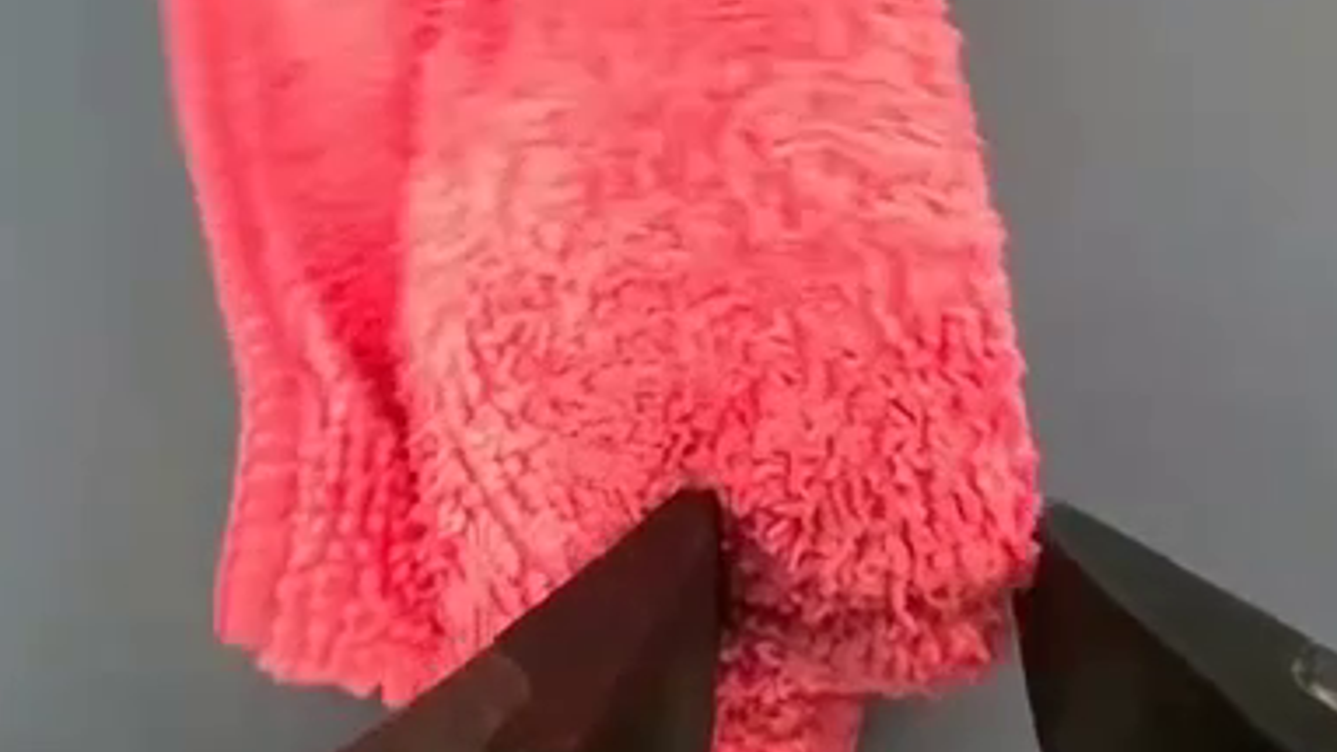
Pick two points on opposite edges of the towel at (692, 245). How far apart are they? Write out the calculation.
Actual size ≈ 8.4 cm
Endpoints: (217, 287), (998, 219)
Apparent size = √((998 − 217)² + (287 − 219)²) = 784 px
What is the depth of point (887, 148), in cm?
10.8
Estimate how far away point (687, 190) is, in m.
0.110
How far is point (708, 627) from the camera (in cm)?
9.7
